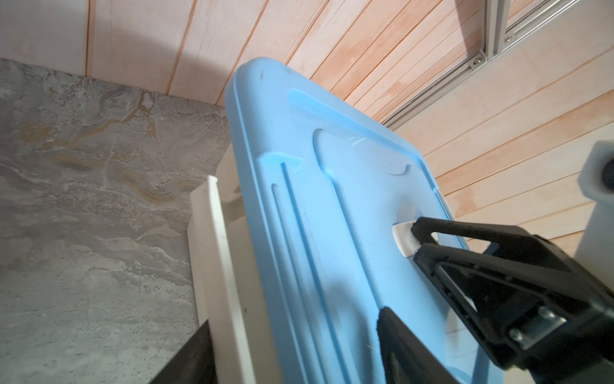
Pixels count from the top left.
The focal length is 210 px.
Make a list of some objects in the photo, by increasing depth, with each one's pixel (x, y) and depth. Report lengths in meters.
blue plastic lid: [325, 185]; 0.123 m
aluminum profile frame: [497, 38]; 0.459 m

